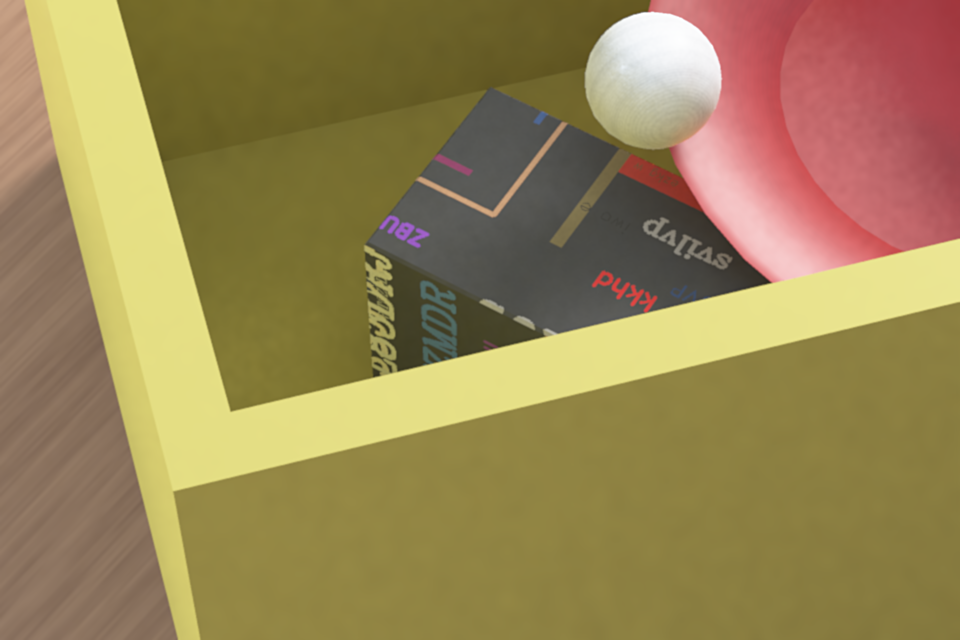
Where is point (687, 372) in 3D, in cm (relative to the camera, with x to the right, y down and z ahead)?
(3.8, 1.0, 50.0)

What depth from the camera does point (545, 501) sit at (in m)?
0.523

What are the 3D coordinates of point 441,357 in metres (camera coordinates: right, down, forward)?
(-0.010, 0.010, 0.713)

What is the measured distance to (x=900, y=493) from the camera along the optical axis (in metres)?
0.560

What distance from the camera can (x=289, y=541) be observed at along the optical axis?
0.509m

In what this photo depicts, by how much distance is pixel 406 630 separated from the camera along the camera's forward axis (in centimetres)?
54.9

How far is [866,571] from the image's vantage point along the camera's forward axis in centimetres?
58.4

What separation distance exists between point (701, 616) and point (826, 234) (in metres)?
0.138

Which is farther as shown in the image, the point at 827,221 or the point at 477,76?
the point at 477,76

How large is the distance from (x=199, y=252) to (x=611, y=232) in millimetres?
145

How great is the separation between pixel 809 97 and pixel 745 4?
29 mm

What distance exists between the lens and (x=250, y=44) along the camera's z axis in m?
0.773

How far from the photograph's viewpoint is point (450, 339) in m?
0.704

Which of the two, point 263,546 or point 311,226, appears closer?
point 263,546

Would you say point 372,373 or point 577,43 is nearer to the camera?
point 372,373

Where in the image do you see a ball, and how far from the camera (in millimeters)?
[653, 80], 654 millimeters

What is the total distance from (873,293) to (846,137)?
0.203 m

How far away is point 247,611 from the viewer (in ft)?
1.723
